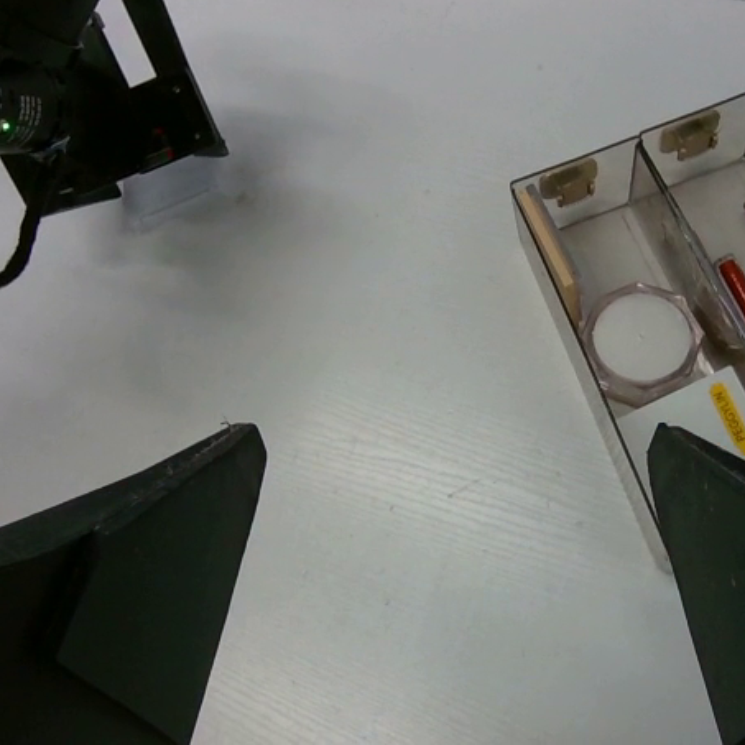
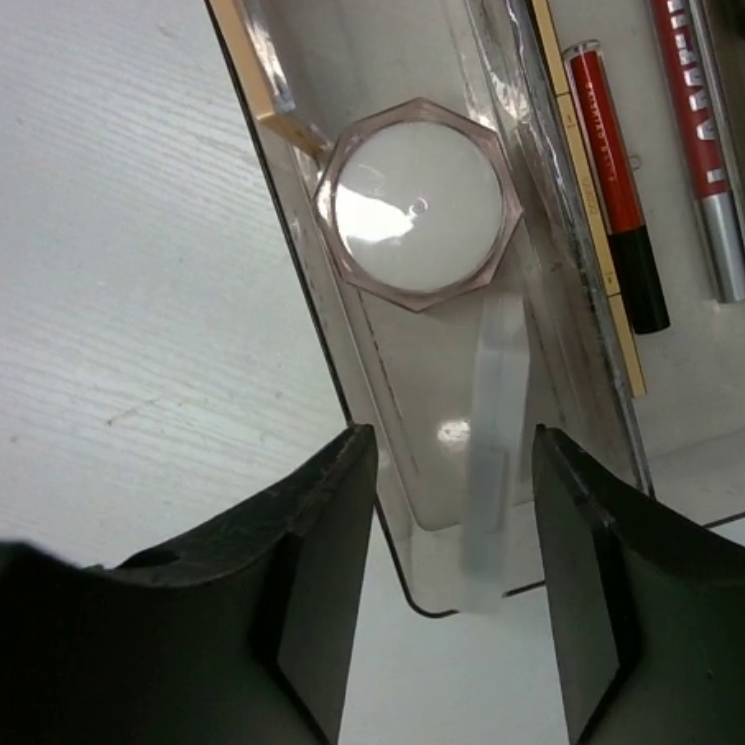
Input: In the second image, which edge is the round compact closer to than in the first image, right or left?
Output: left
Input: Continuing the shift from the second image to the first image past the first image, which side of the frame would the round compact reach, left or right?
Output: right
